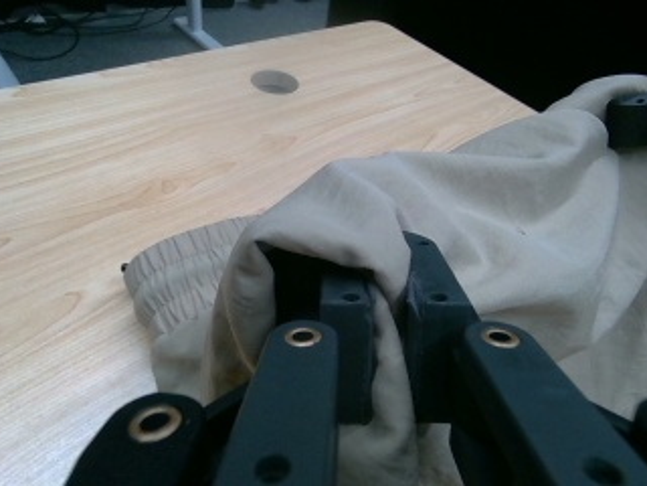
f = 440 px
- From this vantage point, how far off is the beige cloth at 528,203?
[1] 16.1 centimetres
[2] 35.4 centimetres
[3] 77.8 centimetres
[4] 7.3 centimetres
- [1]
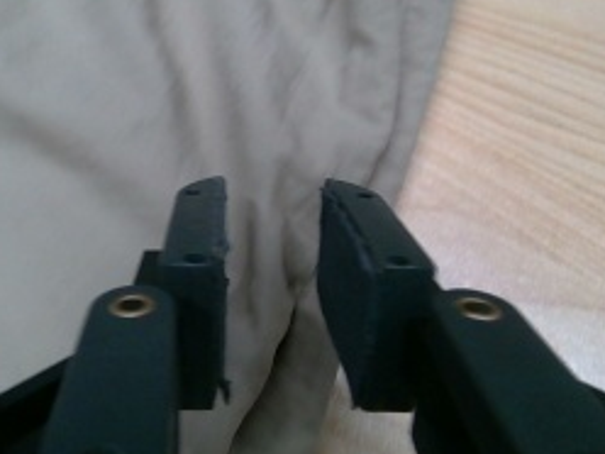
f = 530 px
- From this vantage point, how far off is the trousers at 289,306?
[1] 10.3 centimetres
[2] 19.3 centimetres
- [1]
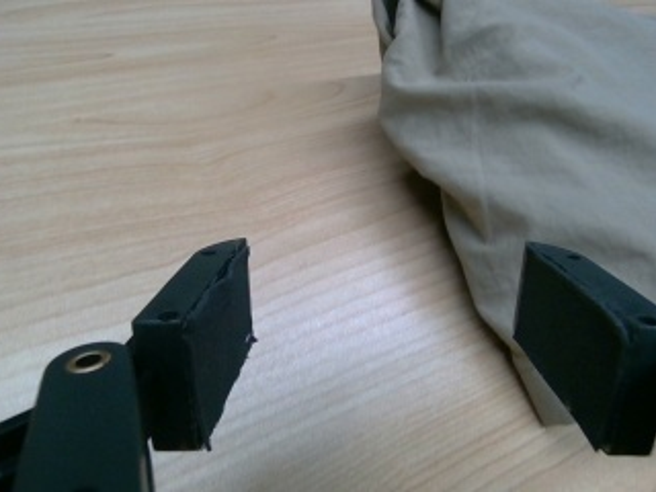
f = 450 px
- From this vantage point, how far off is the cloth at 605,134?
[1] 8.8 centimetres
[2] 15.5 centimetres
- [2]
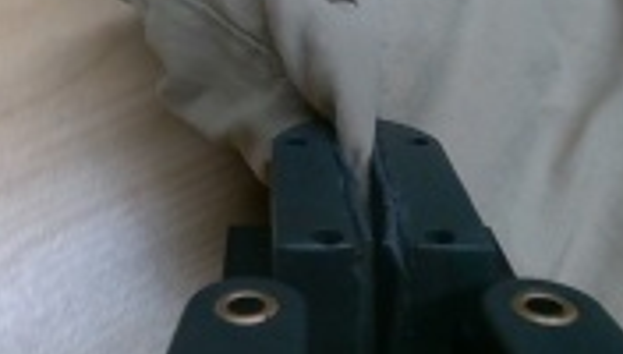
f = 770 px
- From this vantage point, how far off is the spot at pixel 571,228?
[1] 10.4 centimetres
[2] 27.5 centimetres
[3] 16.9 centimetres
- [3]
